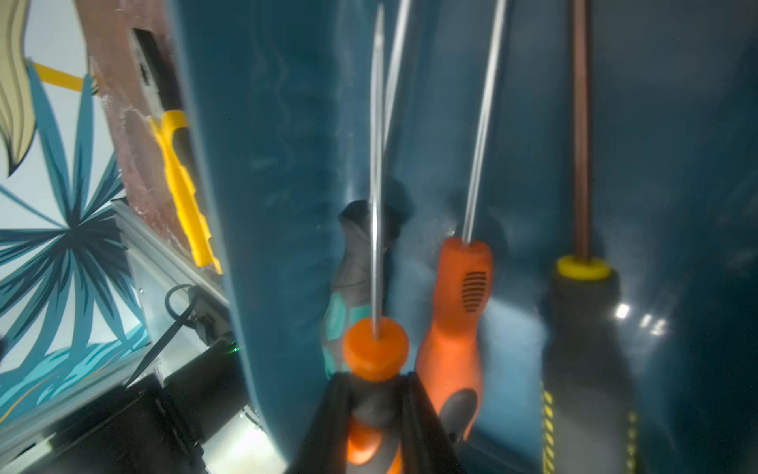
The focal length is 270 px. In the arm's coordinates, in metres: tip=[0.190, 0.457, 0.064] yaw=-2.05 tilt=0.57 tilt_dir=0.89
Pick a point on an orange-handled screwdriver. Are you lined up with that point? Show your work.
Orange-handled screwdriver: at (448, 362)
Where the gripper would land: (374, 385)
Offset right in the picture ~ 0.019 m
Offset up in the picture ~ -0.001 m
Picture right, in the arm's axes = (cos(yaw), sin(yaw)) = (cos(-2.05), sin(-2.05)) = (-0.461, -0.887)
Picture up, in the arm's axes = (-sin(yaw), cos(yaw)) = (0.887, -0.461)
Move = offset right * picture right + offset up * picture up = 0.019 * (-0.461, -0.887) + (-0.001) * (0.887, -0.461) = (-0.010, -0.016) m
Goal = tip + move = (0.190, 0.457) + (-0.010, -0.016) = (0.180, 0.441) m
Length of the move = sqrt((-0.010)**2 + (-0.016)**2) = 0.019 m
Lined up (within 0.02 m)? 0.019 < 0.02, so yes
